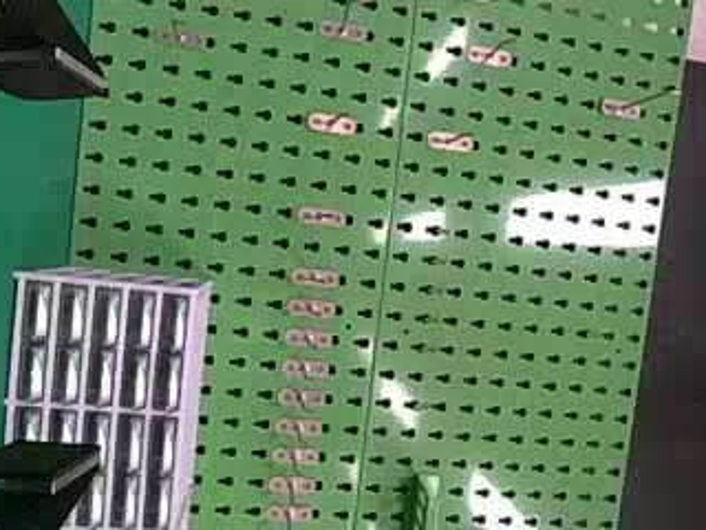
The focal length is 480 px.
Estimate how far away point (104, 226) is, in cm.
73.3
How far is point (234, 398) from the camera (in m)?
0.773
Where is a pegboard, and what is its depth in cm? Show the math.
Pixel: (473, 232)
Endpoints: (89, 265), (654, 265)
Apparent size = 654 - 89 = 565 px
True size: about 95.9 cm
Depth = focal length * true size / apparent size = 480 * 95.9 / 565 = 81.5 cm
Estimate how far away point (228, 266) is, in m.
0.759
